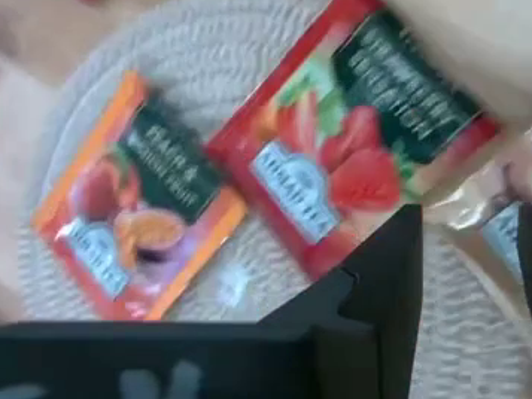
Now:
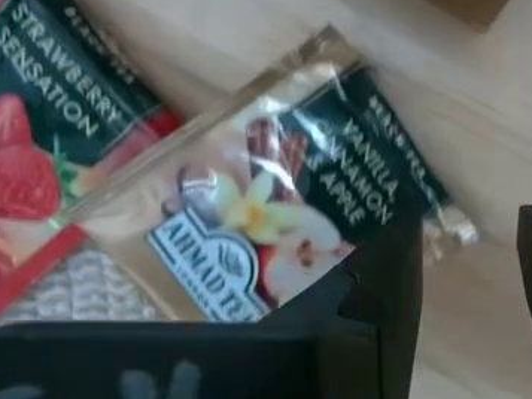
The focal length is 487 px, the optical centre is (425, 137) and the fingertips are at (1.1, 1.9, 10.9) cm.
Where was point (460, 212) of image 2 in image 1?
out of view
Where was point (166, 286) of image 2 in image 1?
[500, 275]
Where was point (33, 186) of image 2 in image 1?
[379, 183]
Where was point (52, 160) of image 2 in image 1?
[394, 160]
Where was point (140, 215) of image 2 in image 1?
[475, 207]
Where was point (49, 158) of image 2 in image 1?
[391, 159]
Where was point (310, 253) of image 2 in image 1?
out of view
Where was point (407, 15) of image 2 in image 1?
out of view
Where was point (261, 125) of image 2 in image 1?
out of view
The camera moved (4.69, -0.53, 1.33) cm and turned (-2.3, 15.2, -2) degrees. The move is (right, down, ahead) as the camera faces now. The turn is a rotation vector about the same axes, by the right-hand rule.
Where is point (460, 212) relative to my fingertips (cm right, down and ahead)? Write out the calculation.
Match in image 1: out of view, so can't triangulate
Depth by eye ≈ 12.9 cm
Right of the camera = (x - centre x) × depth / focal length = (460 - 425) × 12.9 / 487 = 0.9 cm
Down from the camera = (y - centre y) × depth / focal length = (212 - 137) × 12.9 / 487 = 2.0 cm
Offset = (right, down, depth) - fingertips = (0.9, 2.0, 12.9) - (1.1, 1.9, 10.9) = (-0.2, 0.1, 2.0) cm
Between the fingers? no
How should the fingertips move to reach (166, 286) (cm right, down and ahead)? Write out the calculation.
Match in image 1: (500, 275)
Lens distortion: small
Corrected for the turn = (500, 275) rotated by (2.3, -15.2, 2) degrees = (365, 254)
Shift in x = 365 - 166 = 199 px
Pixels from centre = 365 - 425 = -60 px
Depth = (focal length × move right - pixels from centre × move ahead) / shift = (487 × 4.69 - (-60) × 1.33) / 199 = (2284.03 - (-79.8)) / 199 = 2363.83 / 199 = 11.9 cm
Right of the camera = (x - centre x) × depth / focal length = (166 - 425) × 11.9 / 487 = -6.3 cm
Down from the camera = (y - centre y) × depth / focal length = (286 - 137) × 11.9 / 487 = 3.6 cm
Offset = (right, down, depth) - fingertips = (-6.3, 3.6, 11.9) - (1.1, 1.9, 10.9) = (-7.4, 1.7, 1.0) cm
Between the fingers? no
